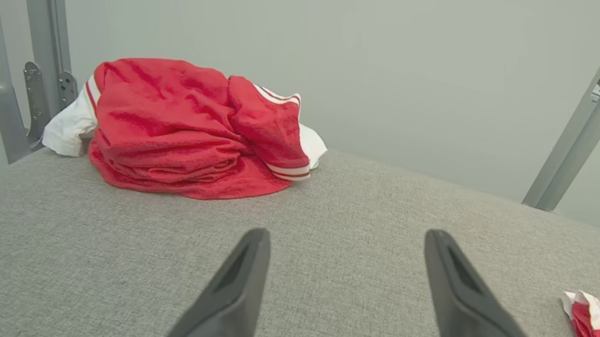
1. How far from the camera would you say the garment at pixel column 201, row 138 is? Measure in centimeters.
~30.5 cm
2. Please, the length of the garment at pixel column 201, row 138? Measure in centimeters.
~24.3 cm
